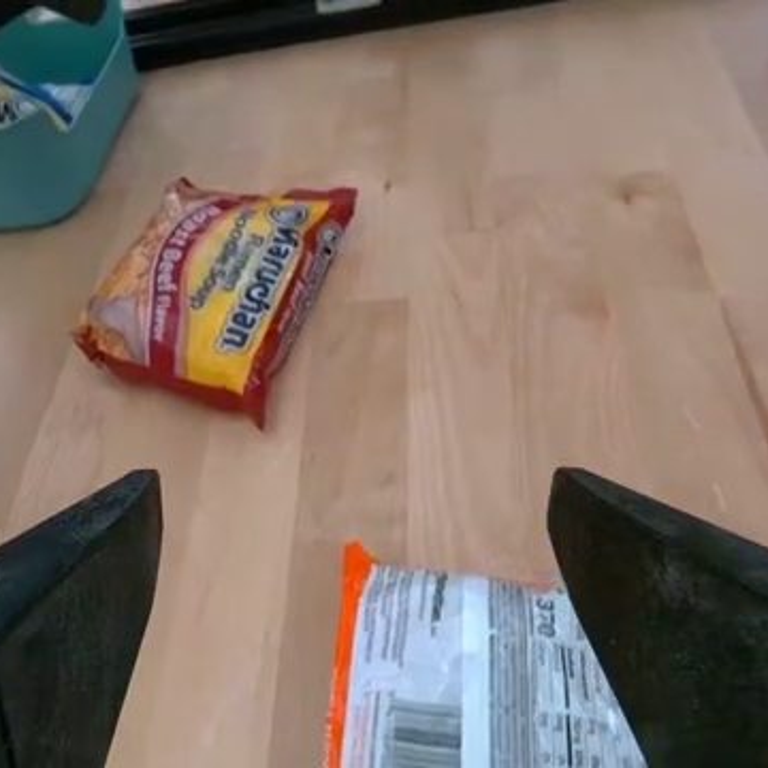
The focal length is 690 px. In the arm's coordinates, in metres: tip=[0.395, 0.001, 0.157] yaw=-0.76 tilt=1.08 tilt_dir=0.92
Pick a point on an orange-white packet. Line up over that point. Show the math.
Orange-white packet: at (472, 690)
Where the gripper would land: (423, 734)
Offset right in the image: about 0.016 m
Offset up in the image: about 0.011 m
Image right, in the arm's axes = (cos(yaw), sin(yaw)) = (cos(-0.76), sin(-0.76)) = (0.725, -0.689)
Image up, in the arm's axes = (-sin(yaw), cos(yaw)) = (0.689, 0.725)
Move = offset right * image right + offset up * image up = 0.016 * (0.725, -0.689) + 0.011 * (0.689, 0.725) = (0.019, -0.003) m
Goal = tip + move = (0.395, 0.001) + (0.019, -0.003) = (0.414, -0.002) m
Distance to move = sqrt(0.019^2 + (-0.003)^2) = 0.019 m
Lined up already (within 0.02 m)? 0.019 < 0.02, so yes
